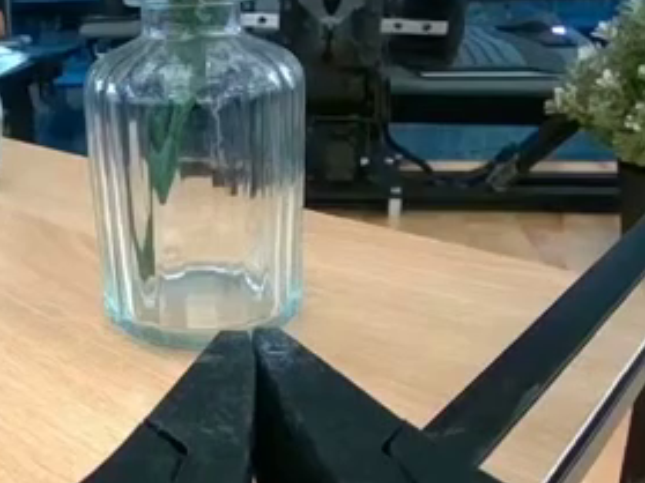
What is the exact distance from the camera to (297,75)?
212 mm

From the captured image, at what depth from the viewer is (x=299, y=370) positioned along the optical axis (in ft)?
0.296

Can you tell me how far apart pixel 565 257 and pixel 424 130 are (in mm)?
379

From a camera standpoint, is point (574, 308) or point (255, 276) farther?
point (255, 276)

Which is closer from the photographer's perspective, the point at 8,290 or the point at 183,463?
the point at 183,463

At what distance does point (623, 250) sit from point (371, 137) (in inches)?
22.33

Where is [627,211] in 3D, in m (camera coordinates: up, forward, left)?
(0.025, 0.666, -0.242)

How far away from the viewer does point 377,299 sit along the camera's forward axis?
0.802 ft

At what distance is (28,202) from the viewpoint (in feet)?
1.077

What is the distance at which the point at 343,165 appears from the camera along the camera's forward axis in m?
0.765

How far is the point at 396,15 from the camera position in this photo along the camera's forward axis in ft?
1.960

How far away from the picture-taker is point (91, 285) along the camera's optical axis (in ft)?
0.815

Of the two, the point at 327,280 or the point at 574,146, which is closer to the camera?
the point at 327,280

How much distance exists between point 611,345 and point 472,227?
504 mm

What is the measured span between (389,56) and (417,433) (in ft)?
1.847

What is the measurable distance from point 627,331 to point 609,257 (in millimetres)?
50

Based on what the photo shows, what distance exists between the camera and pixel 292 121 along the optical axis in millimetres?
211

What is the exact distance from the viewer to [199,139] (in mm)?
198

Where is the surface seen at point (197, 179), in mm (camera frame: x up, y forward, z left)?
(17, 203, 35)

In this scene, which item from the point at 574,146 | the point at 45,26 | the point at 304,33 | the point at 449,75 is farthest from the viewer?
the point at 45,26

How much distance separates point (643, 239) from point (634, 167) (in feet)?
1.436

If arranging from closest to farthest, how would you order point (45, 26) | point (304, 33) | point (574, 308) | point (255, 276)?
point (574, 308), point (255, 276), point (304, 33), point (45, 26)

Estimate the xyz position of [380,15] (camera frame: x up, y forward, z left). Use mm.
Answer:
(169, 575, -40)
